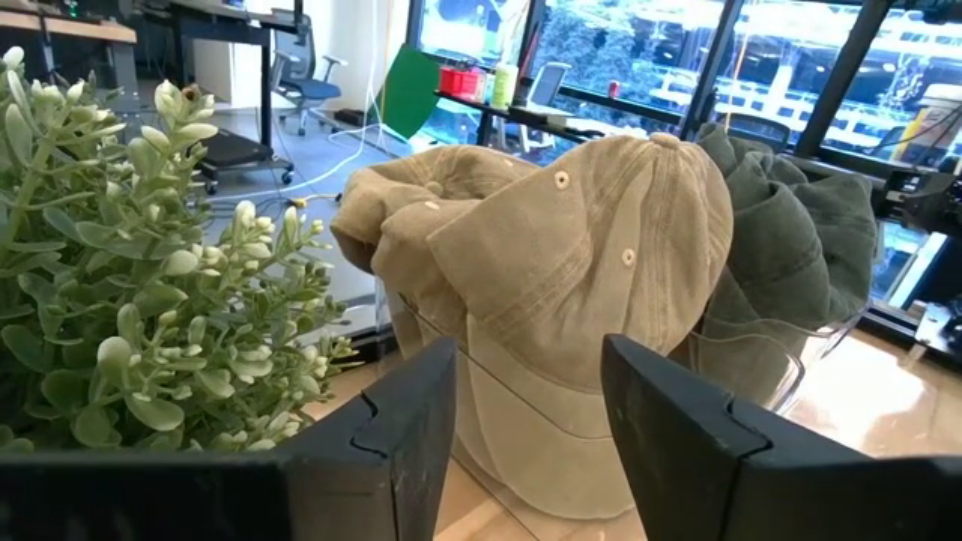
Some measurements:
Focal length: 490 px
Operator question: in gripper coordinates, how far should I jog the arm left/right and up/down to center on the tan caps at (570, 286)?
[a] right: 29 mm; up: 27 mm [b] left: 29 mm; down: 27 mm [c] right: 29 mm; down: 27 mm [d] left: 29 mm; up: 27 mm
c
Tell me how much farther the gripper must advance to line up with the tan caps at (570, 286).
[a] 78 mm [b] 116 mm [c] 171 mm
b
